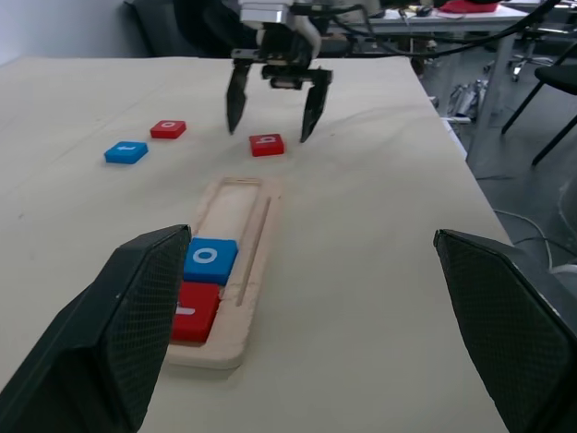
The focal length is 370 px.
Compare the depth of the point at 460,292 and the point at 95,285; which is closer to the camera?
=> the point at 95,285
Find the depth of the point at 300,188. Report lengths in millimetres.
=> 309 mm
what's the real distance the point at 491,310 to the point at 188,156
Report lengths in millimetres.
=> 331 mm
Tell me the distance from the camera to the point at 491,310. Report lengths in millimetres.
=> 76 mm
Taking depth into account, what's the distance between the point at 300,188 and the point at 460,292 in millimetres?
=> 226 mm
Quick one: the point at 188,156 nearer the lens than the point at 139,362?
=> no
From the camera, how far is the point at 217,156 in millimetres?
=> 363 mm
What distance is there between the point at 95,285 and the point at 217,156 in millimetres?
=> 309 mm
